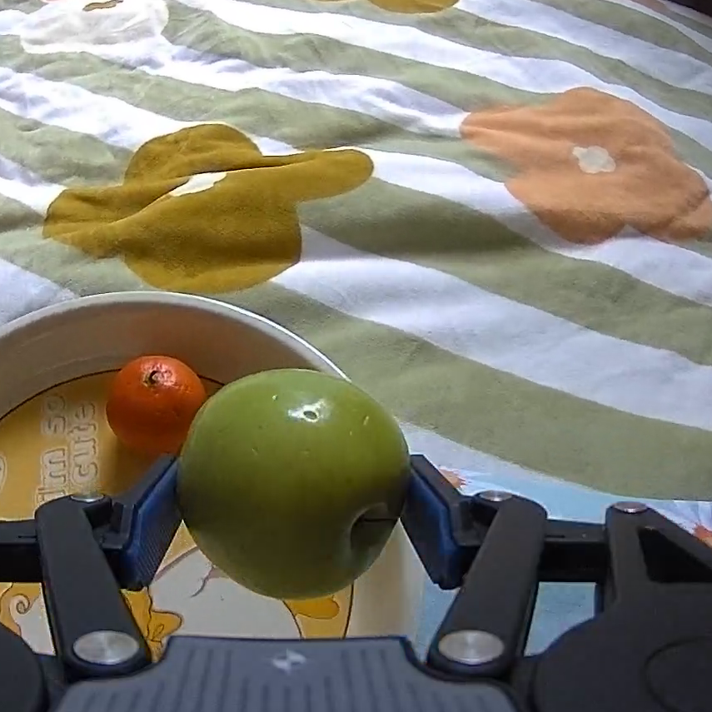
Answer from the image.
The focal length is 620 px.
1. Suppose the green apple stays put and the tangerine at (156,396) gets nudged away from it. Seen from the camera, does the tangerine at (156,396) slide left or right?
Left.
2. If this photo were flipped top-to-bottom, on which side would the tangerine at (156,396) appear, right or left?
Left.
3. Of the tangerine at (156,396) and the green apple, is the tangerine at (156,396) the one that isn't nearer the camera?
Yes.
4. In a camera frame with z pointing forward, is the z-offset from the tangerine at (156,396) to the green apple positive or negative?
Negative.
